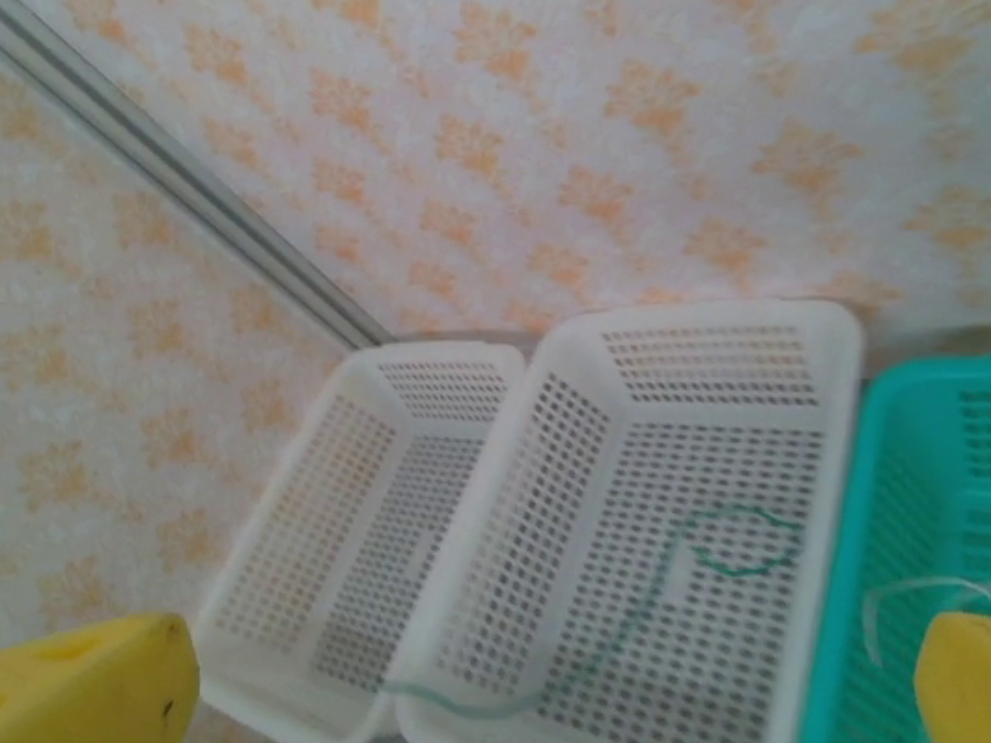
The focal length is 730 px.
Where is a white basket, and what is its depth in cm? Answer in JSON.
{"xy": [310, 603], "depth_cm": 71.8}
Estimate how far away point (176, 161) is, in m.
0.616
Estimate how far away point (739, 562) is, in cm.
52.7
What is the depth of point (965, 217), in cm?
40.9
